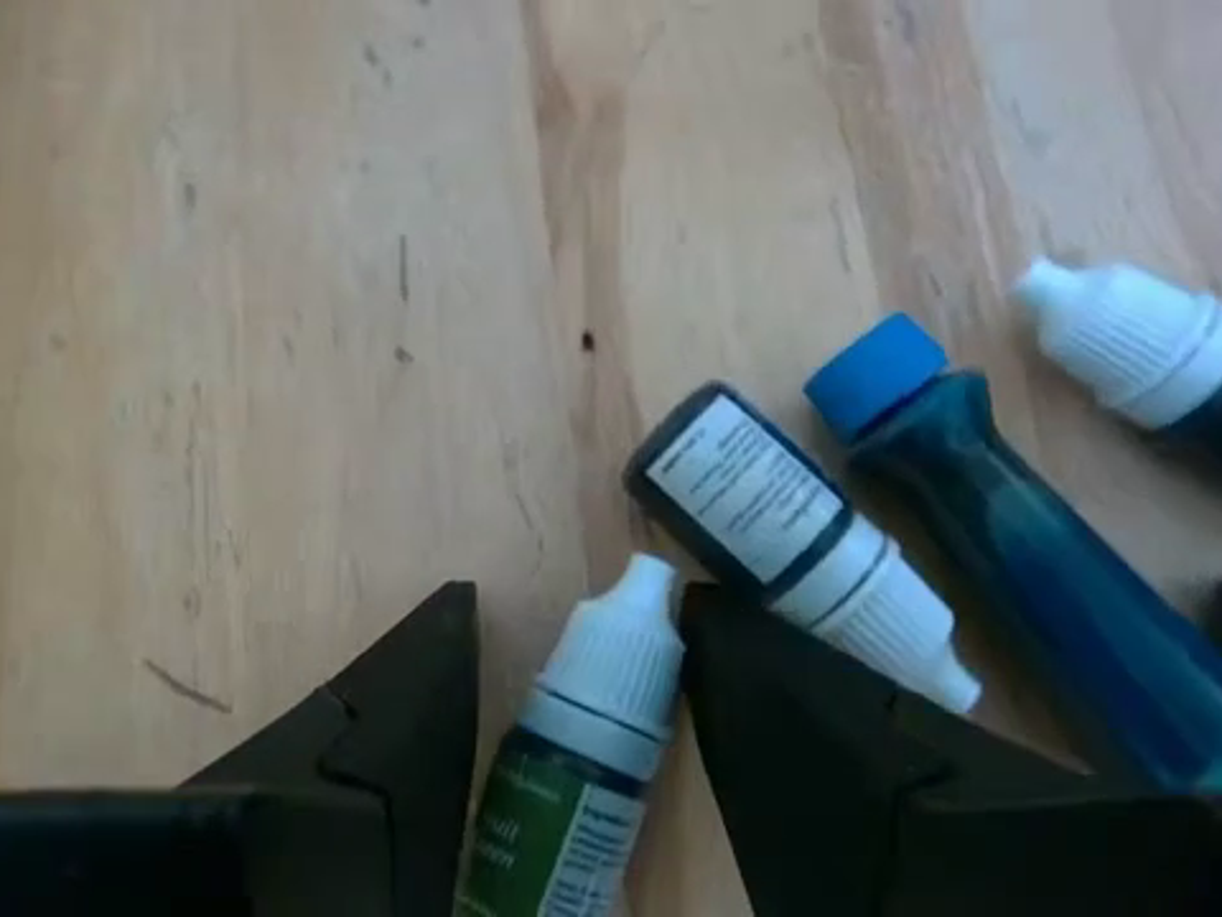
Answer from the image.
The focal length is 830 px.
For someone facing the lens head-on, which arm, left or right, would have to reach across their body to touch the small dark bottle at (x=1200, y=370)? right
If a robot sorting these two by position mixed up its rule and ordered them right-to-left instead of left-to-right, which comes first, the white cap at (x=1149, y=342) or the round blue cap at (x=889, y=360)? the white cap
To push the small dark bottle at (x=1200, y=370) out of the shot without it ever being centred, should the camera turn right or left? left
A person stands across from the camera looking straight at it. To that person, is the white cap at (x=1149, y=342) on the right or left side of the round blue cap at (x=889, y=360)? left
